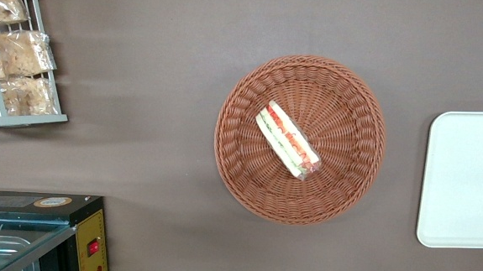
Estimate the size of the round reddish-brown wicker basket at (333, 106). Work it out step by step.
True size ~ 29.3 cm
Edges: (300, 55), (300, 224)
Apparent size = 224 - 55 = 169 px
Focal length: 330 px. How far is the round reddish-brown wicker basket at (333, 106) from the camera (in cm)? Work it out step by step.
Depth = focal length * true size / apparent size = 330 * 29.3 / 169 = 57.2 cm
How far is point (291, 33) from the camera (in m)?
0.570
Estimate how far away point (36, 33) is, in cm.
55.2
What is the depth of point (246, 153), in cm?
61.1
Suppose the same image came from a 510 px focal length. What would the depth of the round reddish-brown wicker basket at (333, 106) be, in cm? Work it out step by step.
Depth = focal length * true size / apparent size = 510 * 29.3 / 169 = 88.4 cm
